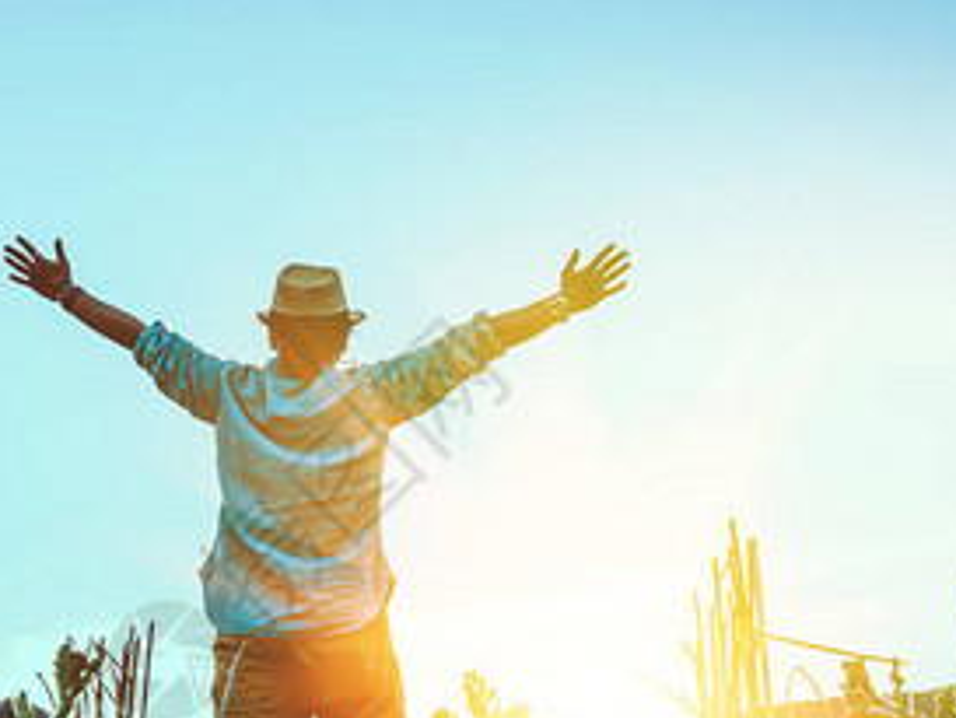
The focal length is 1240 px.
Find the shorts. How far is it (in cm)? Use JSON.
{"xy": [302, 695], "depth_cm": 301.4}
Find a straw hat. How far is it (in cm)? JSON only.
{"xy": [309, 295], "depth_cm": 335.8}
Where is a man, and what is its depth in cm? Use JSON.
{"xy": [306, 499], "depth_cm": 308.1}
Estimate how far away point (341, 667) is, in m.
3.01
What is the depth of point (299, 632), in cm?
299.9
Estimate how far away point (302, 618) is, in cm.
300.7
